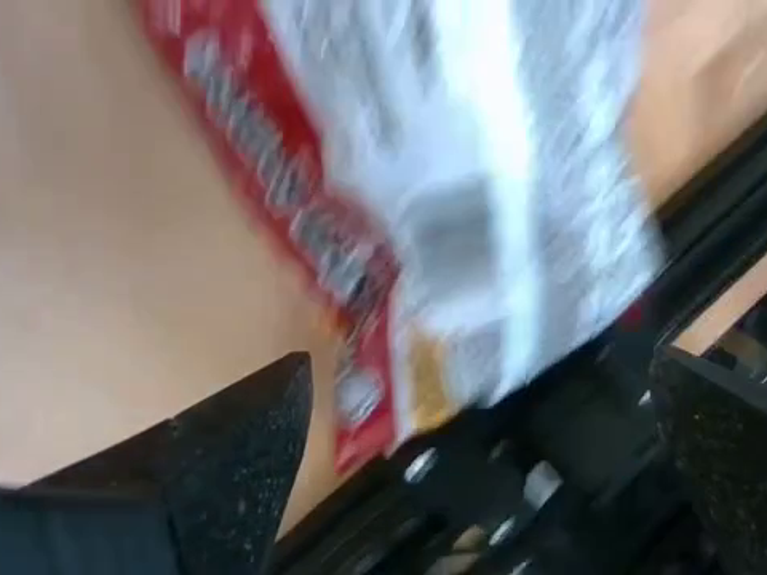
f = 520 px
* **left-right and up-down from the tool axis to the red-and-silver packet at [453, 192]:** left by 7 mm and up by 34 mm
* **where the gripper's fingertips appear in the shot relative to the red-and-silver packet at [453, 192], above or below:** below
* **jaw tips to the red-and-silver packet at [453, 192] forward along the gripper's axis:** 19 mm
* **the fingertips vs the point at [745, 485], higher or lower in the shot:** higher
